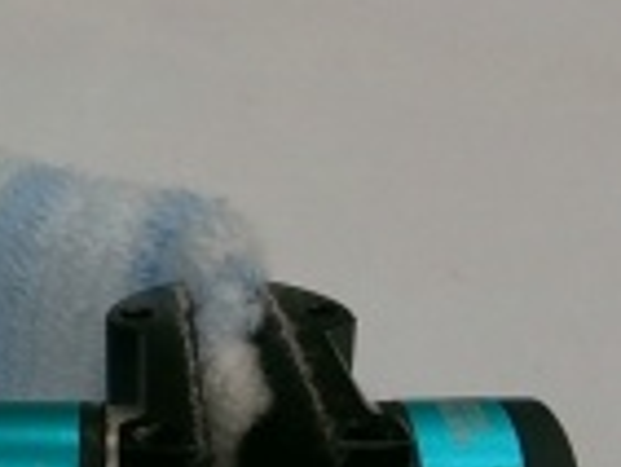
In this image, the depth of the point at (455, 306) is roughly 177mm.
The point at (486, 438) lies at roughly 81mm from the camera.
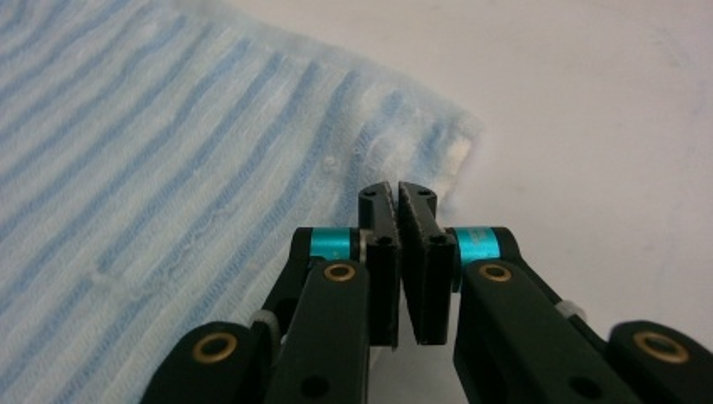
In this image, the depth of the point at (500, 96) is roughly 136mm.
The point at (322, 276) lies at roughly 67mm from the camera.
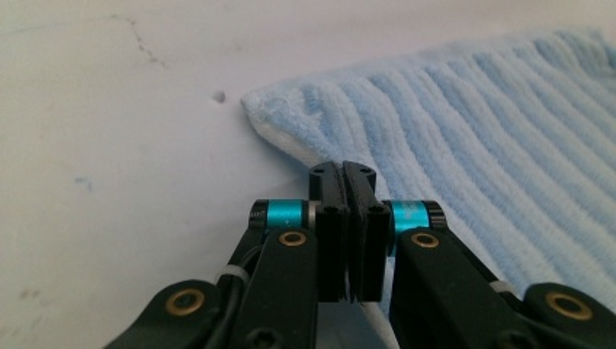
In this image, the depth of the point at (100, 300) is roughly 88mm.
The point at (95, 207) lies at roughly 101mm from the camera.
